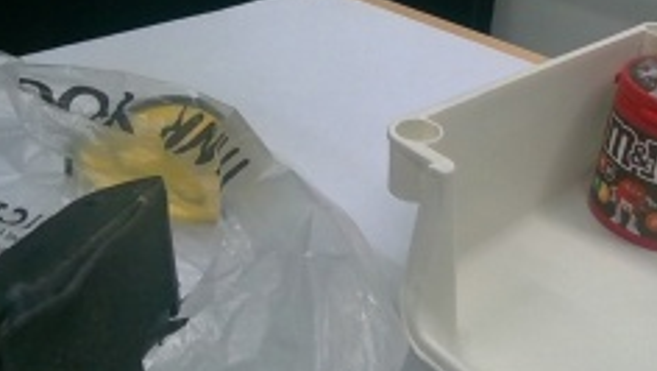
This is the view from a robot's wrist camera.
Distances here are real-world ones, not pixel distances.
pixel 558,213 / pixel 413,311 distance ... 124 mm.
camera range to pixel 413,311 ... 205 mm.
estimated depth of pixel 613,149 ... 262 mm.
camera distance pixel 307,93 minus pixel 558,213 ... 119 mm.
pixel 499,285 depth (from camera) ... 253 mm.
pixel 349,29 distance from viewpoint ... 504 mm.
